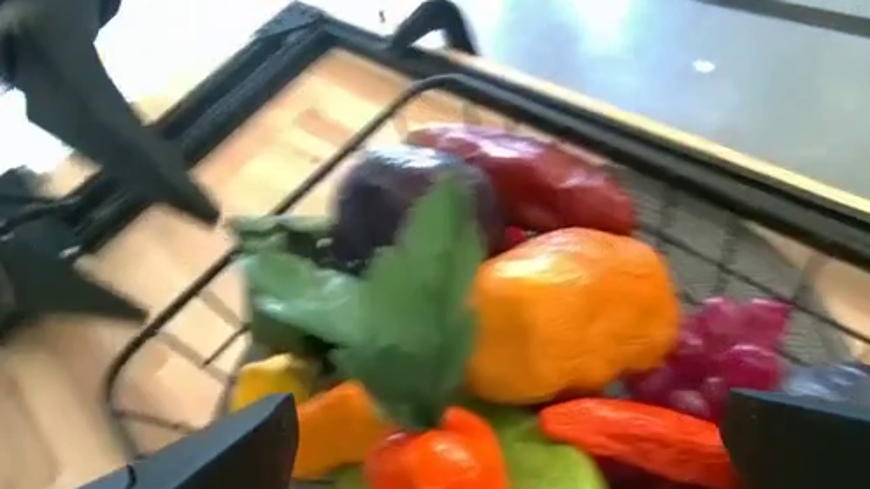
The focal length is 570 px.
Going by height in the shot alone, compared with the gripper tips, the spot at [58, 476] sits lower.
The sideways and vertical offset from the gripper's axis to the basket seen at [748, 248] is 155 millimetres right and 21 millimetres down.
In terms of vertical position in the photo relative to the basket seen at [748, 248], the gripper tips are further down.
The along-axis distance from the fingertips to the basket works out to 222 millimetres.
